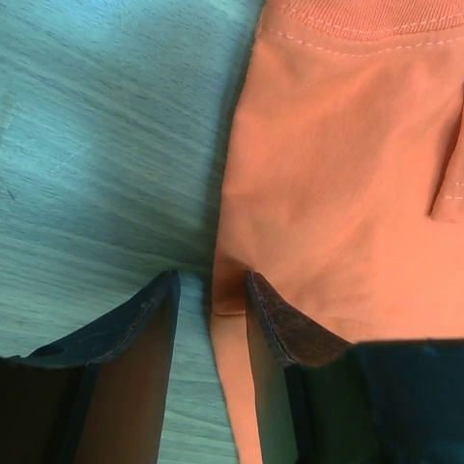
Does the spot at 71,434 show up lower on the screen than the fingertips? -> yes
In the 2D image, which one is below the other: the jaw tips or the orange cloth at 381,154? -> the jaw tips
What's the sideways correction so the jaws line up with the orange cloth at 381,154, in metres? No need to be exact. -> right: 0.06 metres
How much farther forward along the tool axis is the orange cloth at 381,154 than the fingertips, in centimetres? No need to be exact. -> about 3 centimetres
